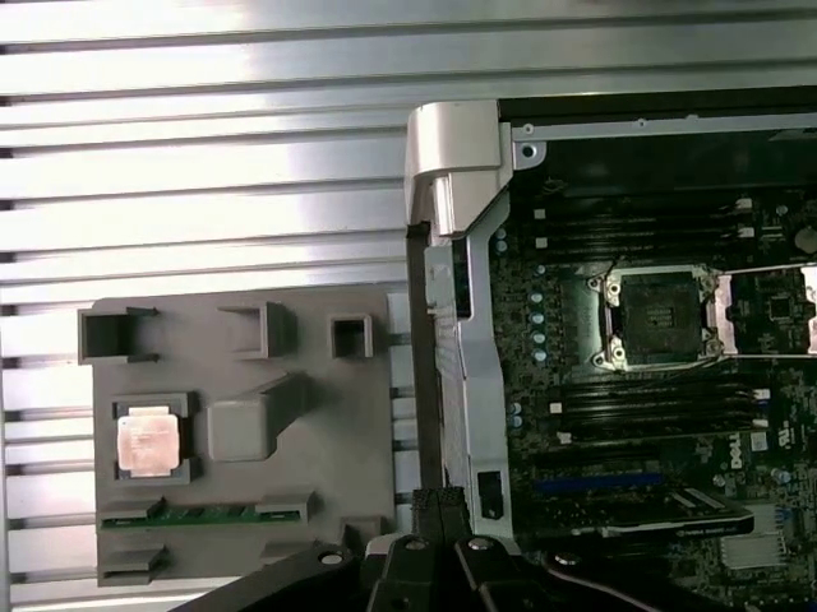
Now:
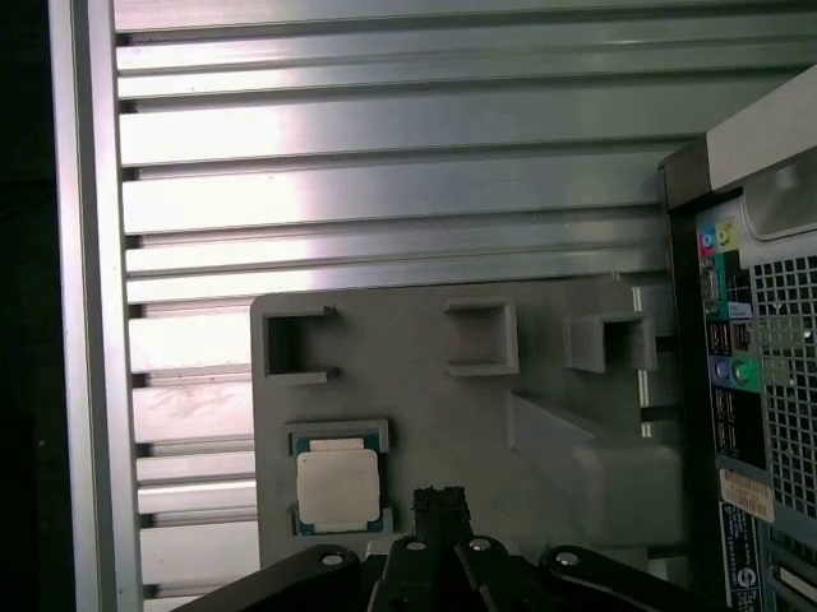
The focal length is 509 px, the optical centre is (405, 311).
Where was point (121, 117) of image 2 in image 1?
[0, 161]
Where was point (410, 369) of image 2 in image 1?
[212, 356]
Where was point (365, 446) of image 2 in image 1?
[170, 412]
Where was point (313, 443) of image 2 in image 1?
[131, 409]
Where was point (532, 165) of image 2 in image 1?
[313, 200]
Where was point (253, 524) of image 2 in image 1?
[91, 473]
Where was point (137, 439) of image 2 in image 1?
[6, 407]
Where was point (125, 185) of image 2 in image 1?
[2, 213]
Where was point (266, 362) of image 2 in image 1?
[84, 349]
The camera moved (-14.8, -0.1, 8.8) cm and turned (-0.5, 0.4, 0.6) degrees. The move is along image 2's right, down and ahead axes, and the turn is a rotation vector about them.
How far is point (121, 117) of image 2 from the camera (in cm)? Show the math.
In image 1: (0, 161)
Lens distortion: small
With the camera's turn undone = (0, 161) rotated by (0.5, -0.4, -0.6) degrees = (-8, 160)
Disparity in x = -8 - 121 = -129 px
Pixels from centre = -8 - 405 = -413 px
Depth = (focal length · move right - pixels from centre · move ahead) / disparity = (509 · (-14.8) - (-413) · 8.8) / (-129) = (-7533.2 - (-3634.4)) / (-129) = -3898.8 / (-129) = 30.2 cm
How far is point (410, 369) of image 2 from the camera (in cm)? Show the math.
In image 1: (212, 356)
Lens distortion: small
With the camera's turn undone = (212, 356) rotated by (0.5, -0.4, -0.6) degrees = (209, 354)
Disparity in x = 209 - 410 = -201 px
Pixels from centre = 209 - 405 = -196 px
Depth = (focal length · move right - pixels from centre · move ahead) / disparity = (509 · (-14.8) - (-196) · 8.8) / (-201) = (-7533.2 - (-1724.8)) / (-201) = -5808.4 / (-201) = 28.9 cm
